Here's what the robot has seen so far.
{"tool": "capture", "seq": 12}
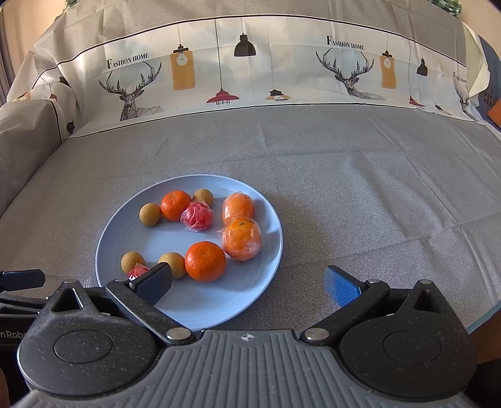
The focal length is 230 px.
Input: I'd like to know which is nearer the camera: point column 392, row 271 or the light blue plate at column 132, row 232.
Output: Point column 392, row 271.
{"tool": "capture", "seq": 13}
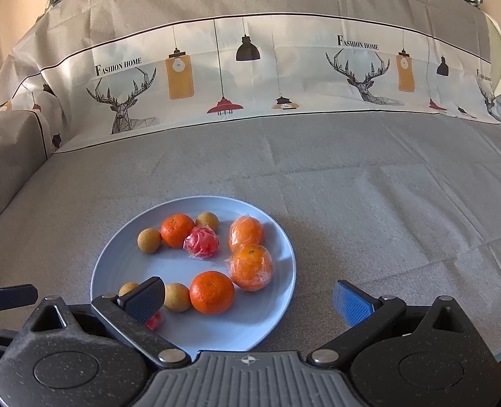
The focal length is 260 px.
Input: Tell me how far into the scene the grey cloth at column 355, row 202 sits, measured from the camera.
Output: 0.316 m.
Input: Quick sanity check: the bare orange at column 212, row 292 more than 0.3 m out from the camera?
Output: No.
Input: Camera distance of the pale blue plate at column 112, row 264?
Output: 0.244 m.
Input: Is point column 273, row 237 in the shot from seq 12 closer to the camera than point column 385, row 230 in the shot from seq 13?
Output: Yes.
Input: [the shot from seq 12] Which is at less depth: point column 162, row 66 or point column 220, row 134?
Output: Point column 220, row 134.
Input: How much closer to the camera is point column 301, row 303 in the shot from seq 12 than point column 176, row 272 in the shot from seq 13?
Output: 0.051 m.
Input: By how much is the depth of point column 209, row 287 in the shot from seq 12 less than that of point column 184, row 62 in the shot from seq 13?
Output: 0.334 m.
